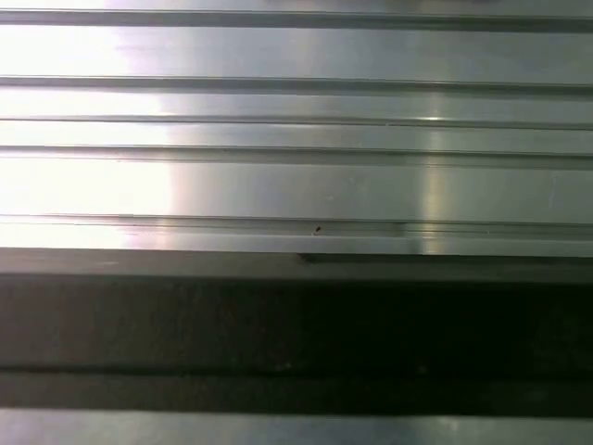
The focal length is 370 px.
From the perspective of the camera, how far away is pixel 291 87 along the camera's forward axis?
20.4 cm

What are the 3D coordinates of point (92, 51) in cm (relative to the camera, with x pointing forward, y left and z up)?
(20.6, 11.5, 10.0)

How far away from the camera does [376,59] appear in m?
0.203

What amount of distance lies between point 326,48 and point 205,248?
0.135 meters

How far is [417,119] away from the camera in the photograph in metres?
0.206

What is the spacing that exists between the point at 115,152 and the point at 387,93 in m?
0.159

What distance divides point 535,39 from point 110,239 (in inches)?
10.66

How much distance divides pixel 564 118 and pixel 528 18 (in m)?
0.059

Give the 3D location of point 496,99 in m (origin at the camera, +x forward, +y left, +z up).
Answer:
(0.201, -0.111, 0.071)

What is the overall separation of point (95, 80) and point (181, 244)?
0.344 ft

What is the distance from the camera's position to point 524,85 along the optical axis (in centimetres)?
20.0

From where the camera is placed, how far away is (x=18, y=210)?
218 millimetres

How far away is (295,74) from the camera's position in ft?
0.669

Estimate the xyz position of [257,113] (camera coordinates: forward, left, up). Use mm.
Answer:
(207, 22, 64)

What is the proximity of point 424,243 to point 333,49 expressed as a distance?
4.97 inches

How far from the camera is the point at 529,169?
0.219 metres

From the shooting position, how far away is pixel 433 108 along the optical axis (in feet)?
0.670

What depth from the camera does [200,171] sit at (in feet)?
0.702
